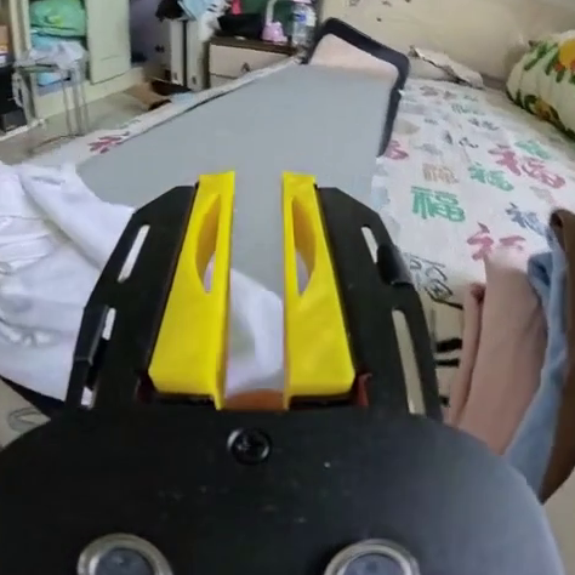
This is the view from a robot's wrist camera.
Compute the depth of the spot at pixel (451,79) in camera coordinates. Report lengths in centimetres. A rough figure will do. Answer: 155 centimetres
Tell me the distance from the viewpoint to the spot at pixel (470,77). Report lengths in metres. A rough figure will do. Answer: 1.52 metres
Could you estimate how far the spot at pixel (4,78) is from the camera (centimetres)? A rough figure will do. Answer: 136 centimetres
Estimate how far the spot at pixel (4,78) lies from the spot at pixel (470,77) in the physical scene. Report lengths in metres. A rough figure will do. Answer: 2.83 metres
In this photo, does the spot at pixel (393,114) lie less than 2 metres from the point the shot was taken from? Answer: yes
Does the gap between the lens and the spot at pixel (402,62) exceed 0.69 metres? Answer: yes
